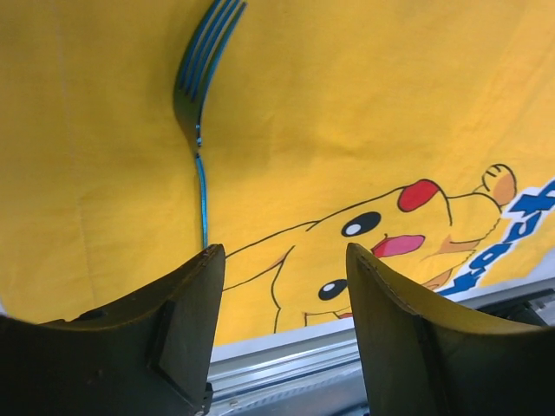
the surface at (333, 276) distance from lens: 28cm.
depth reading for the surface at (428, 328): 6cm.
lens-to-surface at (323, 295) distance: 30cm.
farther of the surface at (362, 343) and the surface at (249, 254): The surface at (249, 254).
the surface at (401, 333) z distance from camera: 8cm.
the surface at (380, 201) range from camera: 23cm.
